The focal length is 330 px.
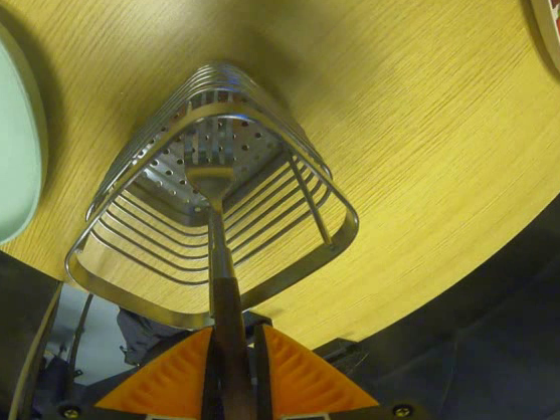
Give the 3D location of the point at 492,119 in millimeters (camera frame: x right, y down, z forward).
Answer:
(160, -75, 200)

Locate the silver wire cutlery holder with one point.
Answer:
[159, 157]

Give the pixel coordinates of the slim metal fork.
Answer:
(221, 269)

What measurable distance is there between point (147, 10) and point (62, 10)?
49 mm

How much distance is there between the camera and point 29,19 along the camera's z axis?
0.110 meters

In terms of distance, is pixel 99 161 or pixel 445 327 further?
pixel 445 327

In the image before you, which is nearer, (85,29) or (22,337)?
(85,29)

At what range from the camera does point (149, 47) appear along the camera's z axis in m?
0.141

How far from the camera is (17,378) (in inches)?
8.91

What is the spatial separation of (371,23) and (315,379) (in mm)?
192

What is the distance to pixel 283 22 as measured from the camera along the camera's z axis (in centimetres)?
14.4

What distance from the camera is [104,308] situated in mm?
1142

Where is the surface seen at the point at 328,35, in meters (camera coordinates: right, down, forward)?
(0.028, -0.105, 0.151)

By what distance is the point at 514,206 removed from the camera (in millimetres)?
272

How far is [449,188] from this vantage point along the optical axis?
0.238 metres

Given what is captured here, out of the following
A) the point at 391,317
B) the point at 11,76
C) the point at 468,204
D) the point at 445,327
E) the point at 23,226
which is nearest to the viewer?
the point at 11,76

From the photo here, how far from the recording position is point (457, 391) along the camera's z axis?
0.472m

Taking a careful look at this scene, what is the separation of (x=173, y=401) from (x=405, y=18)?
22.8 centimetres
